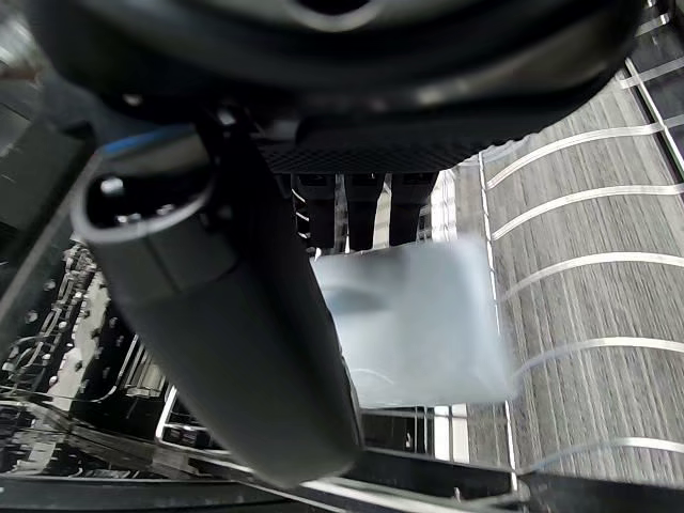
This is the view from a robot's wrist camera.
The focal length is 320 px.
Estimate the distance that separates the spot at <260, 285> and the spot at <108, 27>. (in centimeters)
3.9cm.

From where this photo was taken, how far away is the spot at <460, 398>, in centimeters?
11.7cm.

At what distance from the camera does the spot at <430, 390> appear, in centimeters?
11.6cm.

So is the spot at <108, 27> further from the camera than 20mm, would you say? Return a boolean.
True

